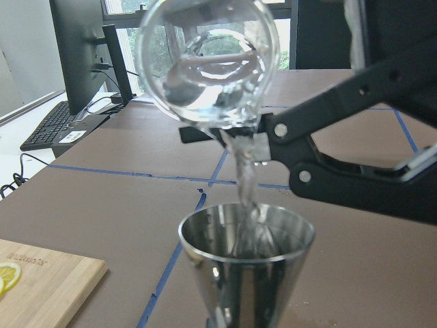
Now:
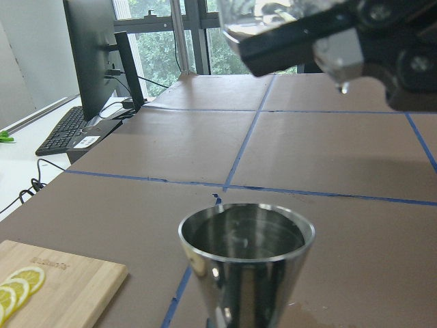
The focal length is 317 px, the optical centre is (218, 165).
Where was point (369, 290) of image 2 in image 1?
[352, 285]
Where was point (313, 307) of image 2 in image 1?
[295, 303]
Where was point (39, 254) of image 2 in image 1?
[17, 250]
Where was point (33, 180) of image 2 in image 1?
[15, 175]
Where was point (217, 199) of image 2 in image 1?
[202, 194]
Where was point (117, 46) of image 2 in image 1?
[106, 39]
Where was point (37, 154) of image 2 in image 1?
[21, 148]
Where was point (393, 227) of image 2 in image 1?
[378, 223]
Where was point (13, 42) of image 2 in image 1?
[0, 35]
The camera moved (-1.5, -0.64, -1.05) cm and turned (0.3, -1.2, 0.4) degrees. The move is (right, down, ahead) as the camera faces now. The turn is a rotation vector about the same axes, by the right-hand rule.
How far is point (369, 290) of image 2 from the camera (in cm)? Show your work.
Same point in image 1: (352, 285)
Lens distortion: small
With the camera's turn undone = (352, 285) rotated by (-0.3, 1.2, -0.4) degrees = (361, 287)
Disparity in x = 361 - 369 = -8 px, too small to triangulate
Depth by eye: about 40.7 cm
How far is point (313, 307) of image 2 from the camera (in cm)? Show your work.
Same point in image 1: (295, 303)
Lens distortion: small
With the camera's turn undone = (295, 303) rotated by (-0.3, 1.2, -0.4) degrees = (303, 305)
Disparity in x = 303 - 313 = -10 px
Pixels from centre = 303 - 218 = 85 px
Depth = (focal length * move right - pixels from centre * move ahead) / disparity = (317 * (-1.5) - 85 * (-1.05)) / (-10) = (-475.5 - (-89.25)) / (-10) = -386.25 / (-10) = 38.6 cm
